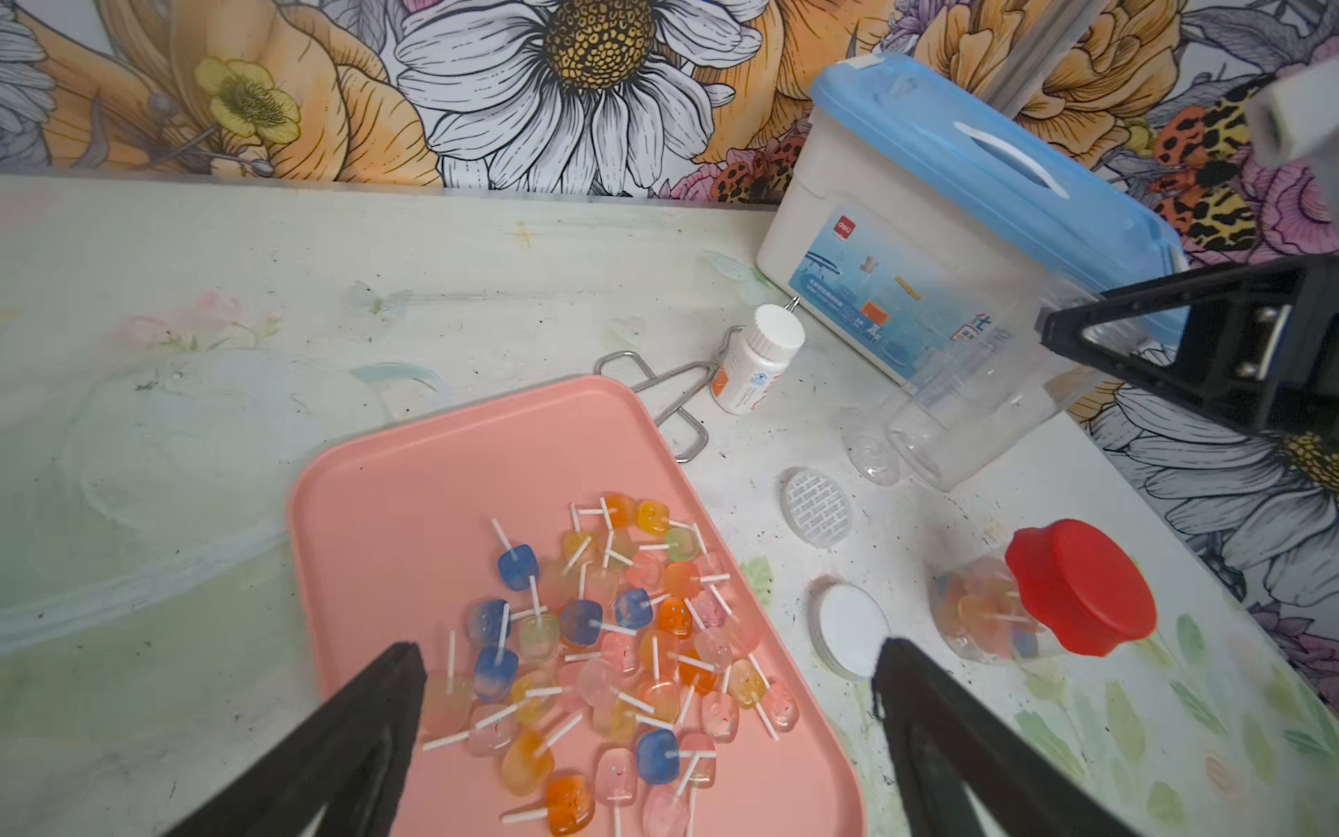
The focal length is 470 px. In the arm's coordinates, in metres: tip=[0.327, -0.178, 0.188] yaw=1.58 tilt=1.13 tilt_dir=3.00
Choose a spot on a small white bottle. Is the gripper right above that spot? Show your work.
Small white bottle: pixel (760, 353)
Where the gripper would land: (548, 732)
Error right in the picture ≈ 0.120 m
Error up in the picture ≈ 0.217 m
Picture right, in the arm's axes = (cos(yaw), sin(yaw)) = (cos(1.58), sin(1.58)) = (-0.009, 1.000)
Picture up, in the arm's axes = (-sin(yaw), cos(yaw)) = (-1.000, -0.009)
Move = error right * picture right + error up * picture up = 0.120 * (-0.009, 1.000) + 0.217 * (-1.000, -0.009) = (-0.218, 0.118) m
Target = tip + move = (0.327, -0.178) + (-0.218, 0.118) = (0.109, -0.060) m
Distance to move = sqrt((-0.218)^2 + 0.118^2) = 0.248 m
Lined up (within 0.02 m)? 0.248 >= 0.02, so no
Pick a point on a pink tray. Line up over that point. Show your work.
Pink tray: pixel (397, 498)
Where the gripper would land: (548, 732)
Error right in the picture ≈ -0.100 m
Error up in the picture ≈ 0.107 m
Picture right, in the arm's axes = (cos(yaw), sin(yaw)) = (cos(1.58), sin(1.58)) = (-0.009, 1.000)
Picture up, in the arm's axes = (-sin(yaw), cos(yaw)) = (-1.000, -0.009)
Move = error right * picture right + error up * picture up = -0.100 * (-0.009, 1.000) + 0.107 * (-1.000, -0.009) = (-0.106, -0.101) m
Target = tip + move = (0.327, -0.178) + (-0.106, -0.101) = (0.221, -0.279) m
Distance to move = sqrt((-0.106)^2 + (-0.101)^2) = 0.146 m
Lined up to begin with (within 0.02 m)? 0.146 >= 0.02, so no
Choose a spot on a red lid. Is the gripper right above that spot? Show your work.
Red lid: pixel (1085, 591)
Where the gripper would land: (548, 732)
Error right in the picture ≈ 0.278 m
Error up in the picture ≈ 0.058 m
Picture right, in the arm's axes = (cos(yaw), sin(yaw)) = (cos(1.58), sin(1.58)) = (-0.009, 1.000)
Picture up, in the arm's axes = (-sin(yaw), cos(yaw)) = (-1.000, -0.009)
Move = error right * picture right + error up * picture up = 0.278 * (-0.009, 1.000) + 0.058 * (-1.000, -0.009) = (-0.061, 0.277) m
Target = tip + move = (0.327, -0.178) + (-0.061, 0.277) = (0.266, 0.099) m
Distance to move = sqrt((-0.061)^2 + 0.277^2) = 0.284 m
Lined up (within 0.02 m)? 0.284 >= 0.02, so no
